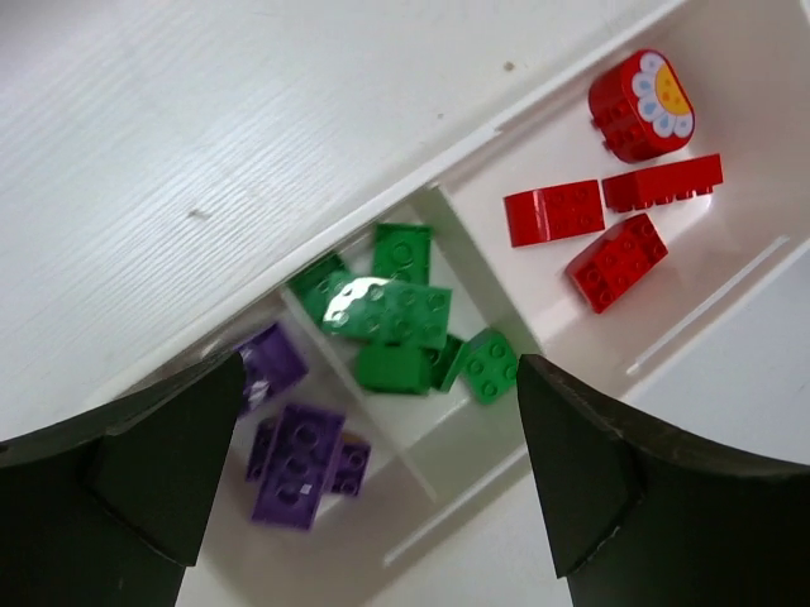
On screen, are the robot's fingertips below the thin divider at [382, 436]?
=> No.
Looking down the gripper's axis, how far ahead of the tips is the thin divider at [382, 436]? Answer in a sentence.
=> The axial distance from the jaws to the thin divider at [382, 436] is 4.6 cm.
